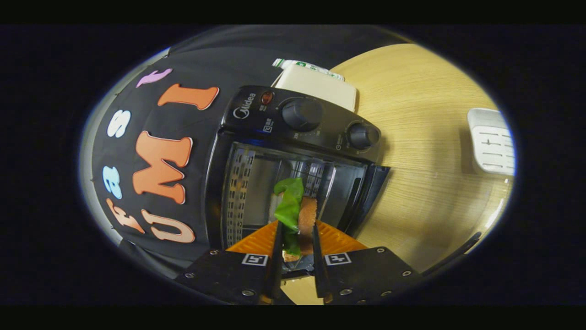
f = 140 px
The camera is separated from the spot at <185, 172> by 46 cm.
Measured point to point, the spot at <191, 170> and the spot at <179, 169> are 6 cm apart.
From the viewpoint of this photo, the spot at <179, 169> is 45 cm away.
The scene depth at the spot at <203, 159> is 48 cm.
The spot at <191, 170> sits 47 cm from the camera.
The image puts the spot at <174, 189> at a depth of 46 cm.
The range from the camera to the spot at <227, 92> is 42 cm.
